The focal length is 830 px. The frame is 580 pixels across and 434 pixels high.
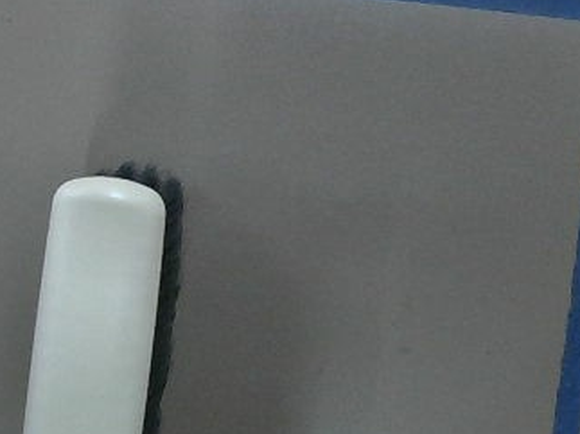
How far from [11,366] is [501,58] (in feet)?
0.742

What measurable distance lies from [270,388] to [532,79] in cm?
15.5

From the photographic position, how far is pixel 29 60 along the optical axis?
323mm

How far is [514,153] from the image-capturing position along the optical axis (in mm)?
321

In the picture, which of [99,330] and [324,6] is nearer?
[99,330]

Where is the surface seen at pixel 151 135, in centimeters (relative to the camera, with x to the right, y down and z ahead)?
(-5.5, -3.2, 32.4)

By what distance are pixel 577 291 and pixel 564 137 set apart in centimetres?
5.8

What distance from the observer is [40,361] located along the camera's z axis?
0.275m

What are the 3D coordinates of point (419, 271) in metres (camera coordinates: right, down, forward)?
(0.049, 0.021, 0.324)

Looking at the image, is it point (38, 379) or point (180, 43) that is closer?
point (38, 379)

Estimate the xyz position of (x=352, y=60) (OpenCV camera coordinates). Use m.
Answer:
(0.024, -0.061, 0.321)

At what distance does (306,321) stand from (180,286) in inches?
2.00

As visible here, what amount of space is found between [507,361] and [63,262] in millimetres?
169

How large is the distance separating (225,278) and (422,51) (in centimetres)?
11.7

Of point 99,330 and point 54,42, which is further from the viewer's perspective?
point 54,42

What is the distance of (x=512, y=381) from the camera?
0.324m

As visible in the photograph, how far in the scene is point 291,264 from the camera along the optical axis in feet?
1.064

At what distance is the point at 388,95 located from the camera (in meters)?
0.322

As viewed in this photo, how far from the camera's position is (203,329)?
1.069ft

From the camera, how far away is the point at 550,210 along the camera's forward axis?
0.322 m

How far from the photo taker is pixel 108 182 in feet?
0.904
